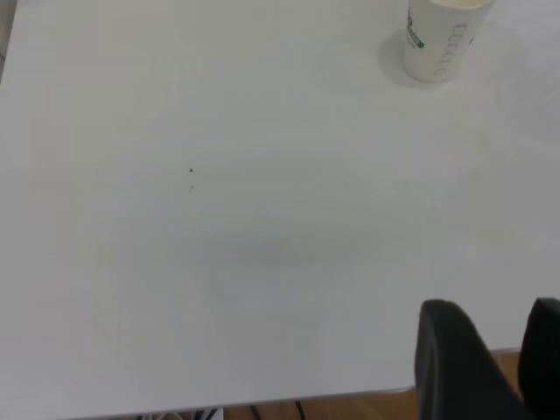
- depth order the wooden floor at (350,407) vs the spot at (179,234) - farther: the wooden floor at (350,407)
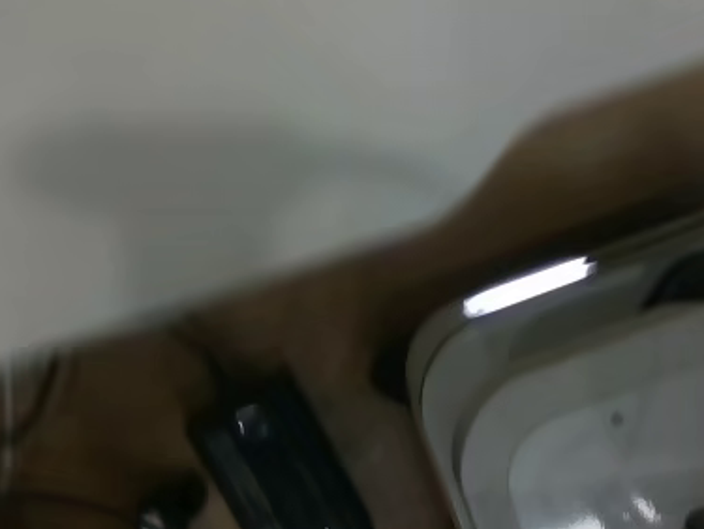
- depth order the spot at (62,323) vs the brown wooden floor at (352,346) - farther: the brown wooden floor at (352,346)
